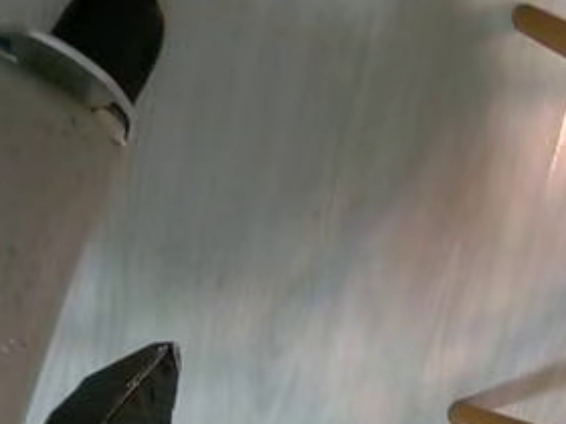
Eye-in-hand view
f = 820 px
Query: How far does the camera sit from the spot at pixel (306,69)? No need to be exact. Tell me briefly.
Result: It's about 62 cm away.
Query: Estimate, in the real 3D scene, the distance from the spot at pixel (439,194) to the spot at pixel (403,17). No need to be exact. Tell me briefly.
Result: About 15 cm.
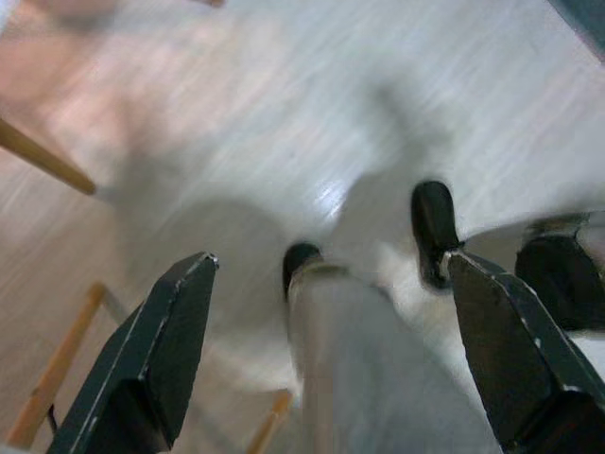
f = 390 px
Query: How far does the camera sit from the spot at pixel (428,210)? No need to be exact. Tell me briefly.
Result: It's about 57 cm away.
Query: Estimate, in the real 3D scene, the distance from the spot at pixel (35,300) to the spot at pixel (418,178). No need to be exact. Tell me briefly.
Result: About 62 cm.
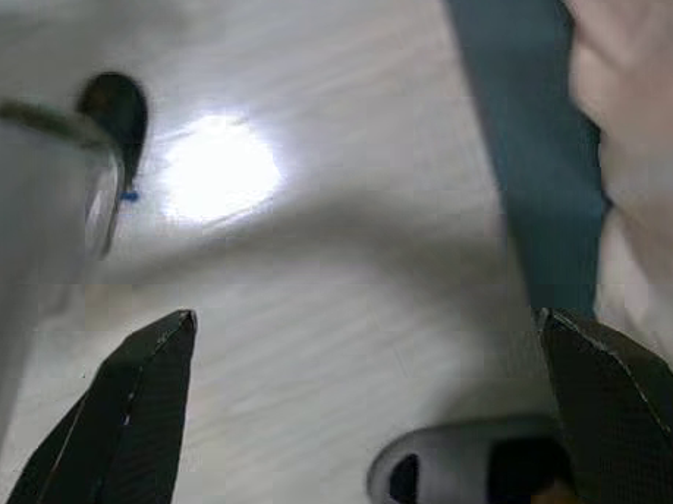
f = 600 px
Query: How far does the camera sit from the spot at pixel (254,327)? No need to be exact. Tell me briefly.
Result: It's about 60 cm away.
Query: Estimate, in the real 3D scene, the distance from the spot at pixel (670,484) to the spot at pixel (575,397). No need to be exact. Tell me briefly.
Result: About 2 cm.
